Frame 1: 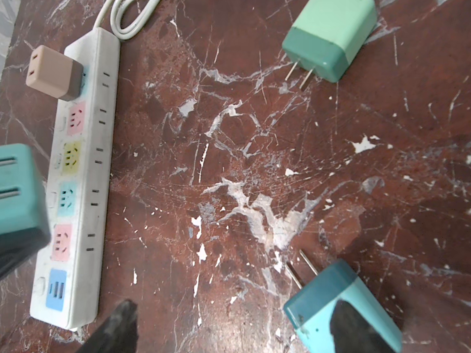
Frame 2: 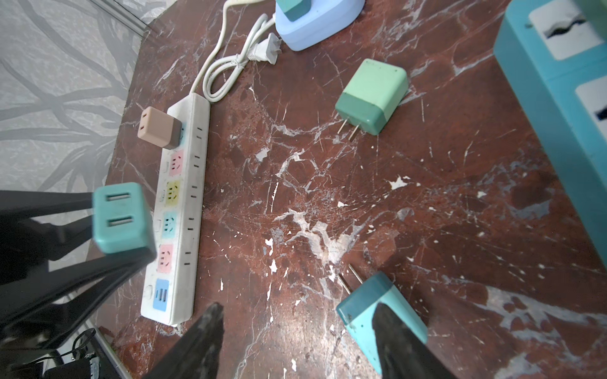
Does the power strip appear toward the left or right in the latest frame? left
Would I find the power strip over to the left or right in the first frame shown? left
